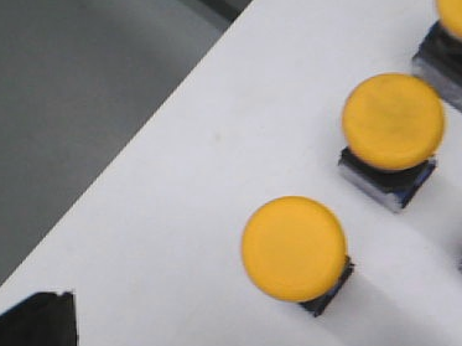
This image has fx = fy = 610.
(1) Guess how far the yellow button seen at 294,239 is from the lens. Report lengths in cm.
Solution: 21.9 centimeters.
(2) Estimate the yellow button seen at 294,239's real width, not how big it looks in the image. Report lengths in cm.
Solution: 3.7 centimeters.
